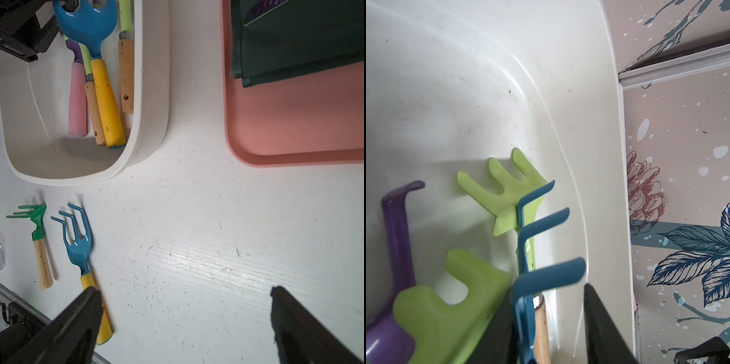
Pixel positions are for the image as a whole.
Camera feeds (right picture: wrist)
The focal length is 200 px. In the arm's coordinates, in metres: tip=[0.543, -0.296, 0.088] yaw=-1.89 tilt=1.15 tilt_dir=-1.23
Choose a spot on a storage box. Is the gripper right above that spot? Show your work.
Storage box: at (422, 78)
Going straight down, the gripper lands at: (501, 281)
Gap right in the image ≈ -0.034 m
Gap up in the image ≈ 0.099 m
Image right, in the arm's axes = (cos(yaw), sin(yaw)) = (cos(-1.89), sin(-1.89)) = (-0.314, -0.949)
Image up, in the arm's axes = (-sin(yaw), cos(yaw)) = (0.949, -0.314)
Move = gap right * image right + gap up * image up = -0.034 * (-0.314, -0.949) + 0.099 * (0.949, -0.314) = (0.105, 0.001) m
Target = tip + move = (0.543, -0.296) + (0.105, 0.001) = (0.648, -0.295) m
Length of the move = sqrt(0.105^2 + 0.001^2) = 0.105 m
Lined up (within 0.02 m)? 0.105 >= 0.02, so no
